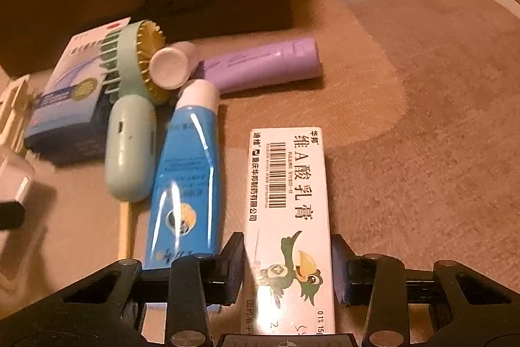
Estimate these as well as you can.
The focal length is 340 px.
### Is the purple tube located at [281, 63] too wide to go between the gripper's fingers at their full opening of 1cm? Answer yes or no.
yes

### To bring the purple tube located at [281, 63] to the blue squeeze tube located at [186, 193], is the motion to the right or to the left in the image?
left

### On screen, is the purple tube located at [281, 63] positioned down or up compared with the blue squeeze tube located at [186, 193]?
up

